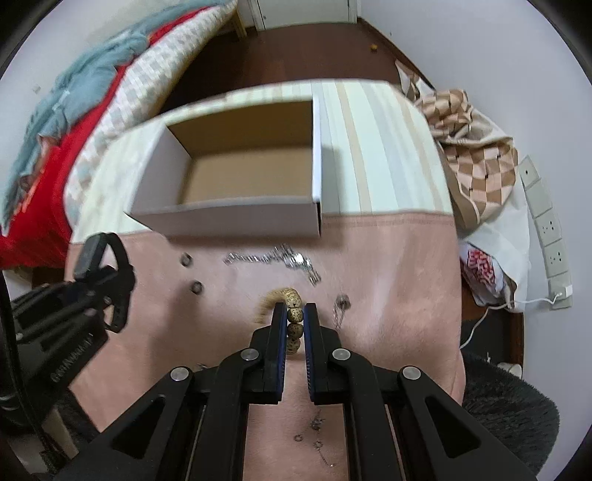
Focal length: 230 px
How far away does the point at 372,100 sit from the point where this was shot in inches? No need to be exact.
10 in

Give me the direct distance from the point at 277,348 to the point at 372,100. [inches] No need to be exact.
13 in

What depth does the camera see the point at 422,207 at in inches? No need to be exact.
8 in

